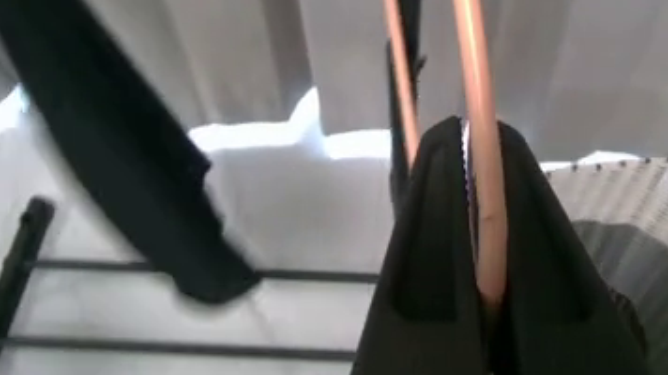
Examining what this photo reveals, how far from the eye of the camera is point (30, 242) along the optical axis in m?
1.22

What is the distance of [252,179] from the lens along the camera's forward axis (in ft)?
4.14

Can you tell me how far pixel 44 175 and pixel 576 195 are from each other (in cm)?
104.4

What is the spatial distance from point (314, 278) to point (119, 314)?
0.35 metres

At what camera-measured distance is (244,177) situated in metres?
1.26

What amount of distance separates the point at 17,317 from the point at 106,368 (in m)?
0.20

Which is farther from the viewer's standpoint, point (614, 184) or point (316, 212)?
point (316, 212)

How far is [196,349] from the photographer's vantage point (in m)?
1.12

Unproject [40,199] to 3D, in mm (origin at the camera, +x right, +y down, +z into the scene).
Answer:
(-562, 21, 1252)

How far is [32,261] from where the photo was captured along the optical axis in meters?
1.21

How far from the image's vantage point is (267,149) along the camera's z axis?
4.228 feet

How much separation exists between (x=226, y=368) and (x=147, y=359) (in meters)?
0.14

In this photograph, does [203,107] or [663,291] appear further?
[203,107]

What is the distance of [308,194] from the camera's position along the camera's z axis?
1242 mm

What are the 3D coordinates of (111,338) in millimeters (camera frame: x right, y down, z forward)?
(-386, 265, 1140)

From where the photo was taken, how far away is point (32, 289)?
1192 mm

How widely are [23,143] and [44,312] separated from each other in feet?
1.24

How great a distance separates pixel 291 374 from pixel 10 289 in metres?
0.53

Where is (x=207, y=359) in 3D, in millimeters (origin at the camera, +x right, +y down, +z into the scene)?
(-215, 299, 1112)

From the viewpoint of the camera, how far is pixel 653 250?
0.85 metres
